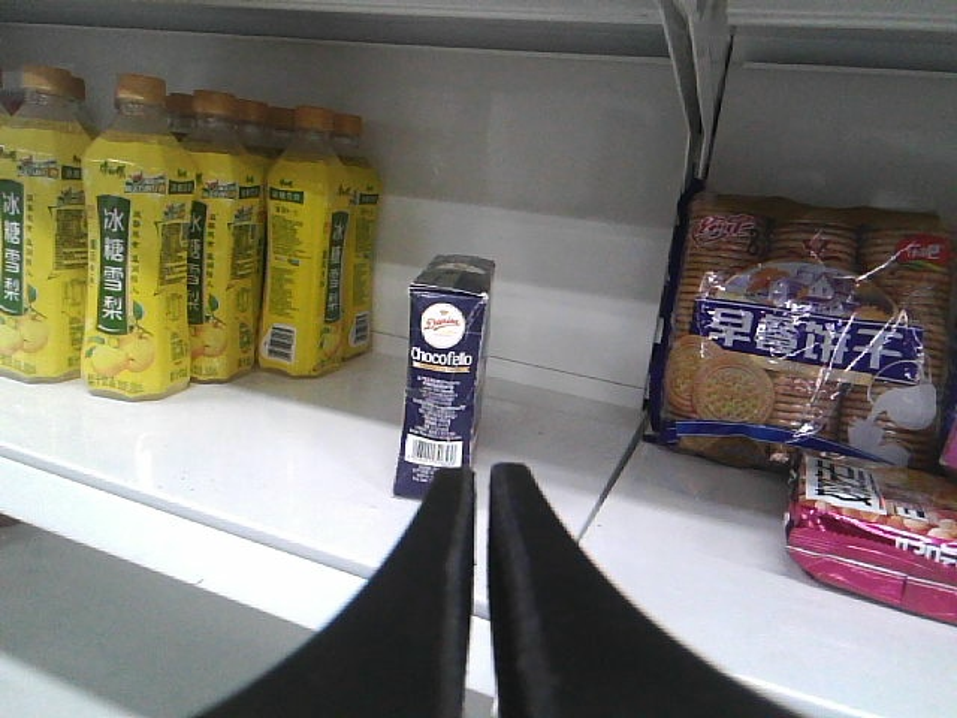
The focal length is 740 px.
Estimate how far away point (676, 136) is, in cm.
58.1
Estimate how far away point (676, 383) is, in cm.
52.3
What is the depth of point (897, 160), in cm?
52.5
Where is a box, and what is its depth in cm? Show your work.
Position in the image: (450, 292)
Opposite edges: (407, 373), (481, 380)
Apparent size = sqrt((481 - 407)^2 + (380 - 373)^2) = 74 px
Real size ≈ 4.0 cm
Distance from the camera = focal length * real size / apparent size = 740 * 4.0 / 74 = 40.0 cm
